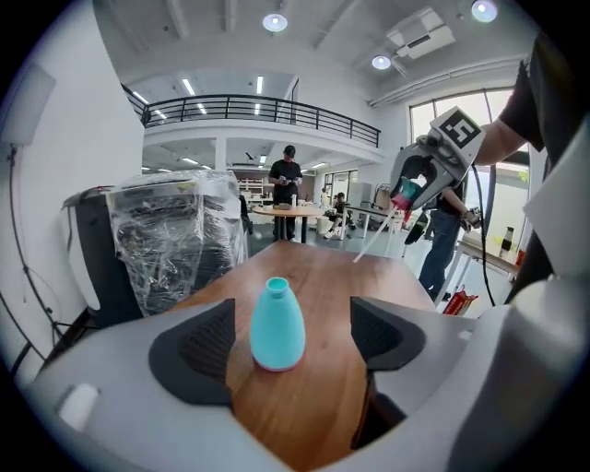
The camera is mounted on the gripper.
### What's the depth to the point at (x=312, y=263) (cm)? Round it. Answer in JSON.
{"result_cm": 48}

### What's the depth to the point at (x=368, y=113) (cm)? Round it. Answer in JSON.
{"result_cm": 359}

### What's the depth to the point at (x=253, y=183) (cm)? Round it. Answer in JSON.
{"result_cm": 396}

### What's the depth to the point at (x=243, y=136) (cm)? Round it. Answer in JSON.
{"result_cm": 299}

### What's the depth to the point at (x=224, y=140) (cm)? Round it. Answer in JSON.
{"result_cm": 290}

